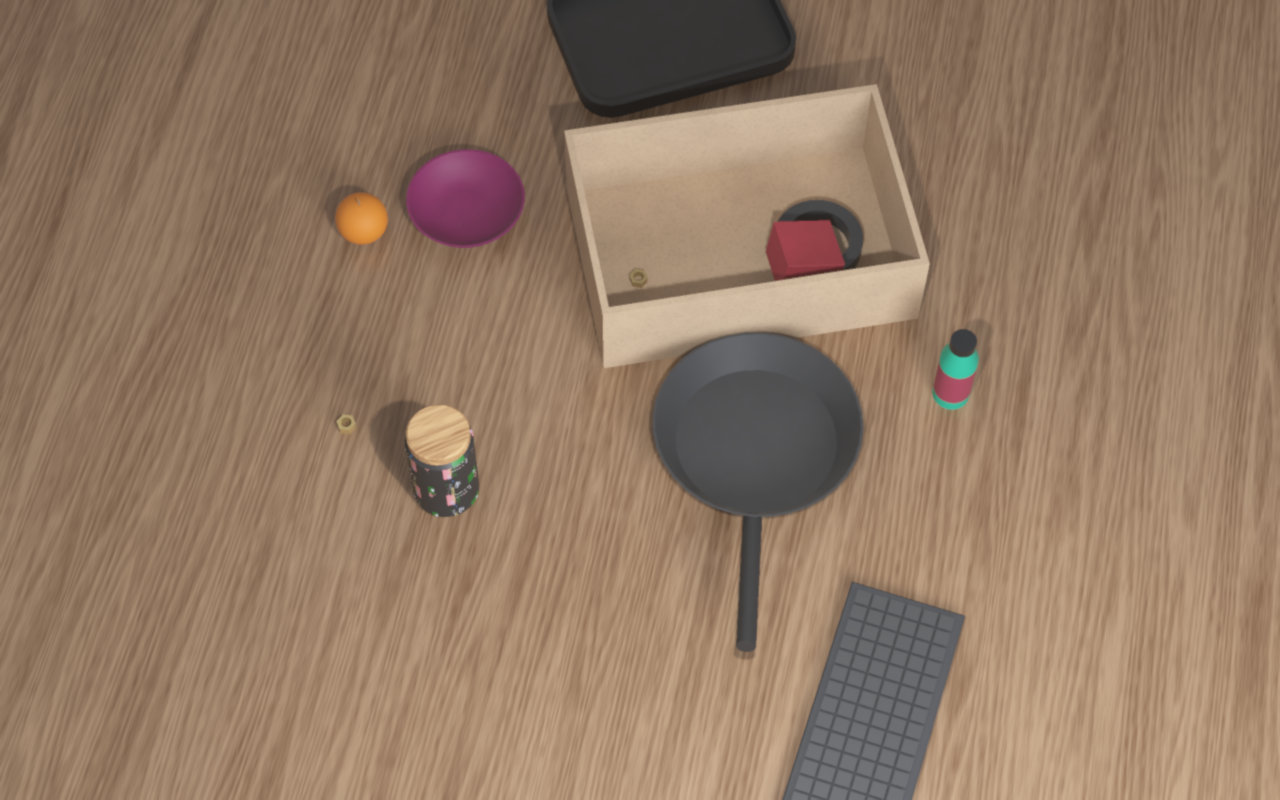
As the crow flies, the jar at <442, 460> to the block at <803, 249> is 0.51 m.
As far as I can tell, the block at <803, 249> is 2.66 m from the camera.
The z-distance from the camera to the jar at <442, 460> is 2.47 m.
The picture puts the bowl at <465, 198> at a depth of 2.80 m.
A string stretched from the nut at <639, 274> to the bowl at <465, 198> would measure 0.24 m.
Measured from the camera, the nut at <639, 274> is 2.74 m away.
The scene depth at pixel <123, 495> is 2.60 m.
